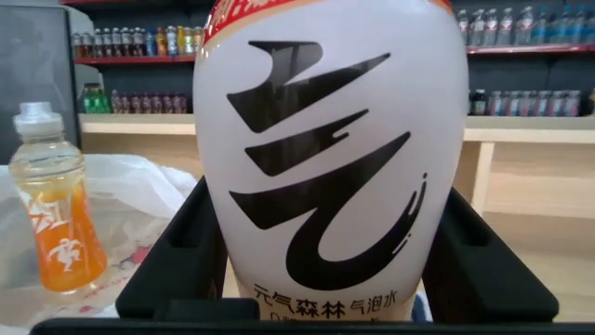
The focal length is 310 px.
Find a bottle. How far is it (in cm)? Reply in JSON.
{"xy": [46, 167], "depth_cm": 32.4}
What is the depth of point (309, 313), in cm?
8.0
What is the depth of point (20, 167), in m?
0.319
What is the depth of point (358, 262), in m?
0.073
